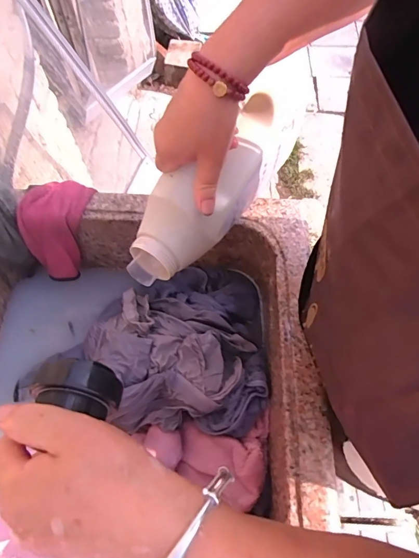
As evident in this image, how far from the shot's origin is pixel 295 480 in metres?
0.396

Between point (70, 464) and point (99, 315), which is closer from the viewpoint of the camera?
point (70, 464)

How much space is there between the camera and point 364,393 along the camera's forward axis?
193 millimetres

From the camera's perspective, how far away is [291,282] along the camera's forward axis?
1.677ft

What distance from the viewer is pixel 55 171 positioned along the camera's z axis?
0.928 meters

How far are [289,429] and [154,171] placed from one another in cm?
74.0

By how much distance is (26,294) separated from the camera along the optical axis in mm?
649

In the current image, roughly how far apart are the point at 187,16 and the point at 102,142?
0.931 m

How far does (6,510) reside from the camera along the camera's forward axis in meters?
0.196

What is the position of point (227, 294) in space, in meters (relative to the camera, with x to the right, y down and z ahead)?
(0.029, 0.025, 0.617)

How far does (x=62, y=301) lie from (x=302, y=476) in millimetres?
474

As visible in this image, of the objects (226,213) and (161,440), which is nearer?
(226,213)

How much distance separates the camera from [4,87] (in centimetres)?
73.1

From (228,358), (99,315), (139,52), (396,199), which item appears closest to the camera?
(396,199)

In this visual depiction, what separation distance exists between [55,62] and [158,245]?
0.429 m

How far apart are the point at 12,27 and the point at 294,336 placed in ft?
2.657

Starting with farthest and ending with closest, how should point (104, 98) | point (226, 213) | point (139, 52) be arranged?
point (139, 52) > point (104, 98) > point (226, 213)

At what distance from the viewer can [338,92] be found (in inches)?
75.11

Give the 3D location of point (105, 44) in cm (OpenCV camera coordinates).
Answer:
(-43.0, -96.5, 154.8)

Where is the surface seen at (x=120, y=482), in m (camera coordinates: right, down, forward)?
(-0.046, 0.105, 0.192)

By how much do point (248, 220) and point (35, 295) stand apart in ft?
1.275

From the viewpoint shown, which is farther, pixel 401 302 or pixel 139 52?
pixel 139 52

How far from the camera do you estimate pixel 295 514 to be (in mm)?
381
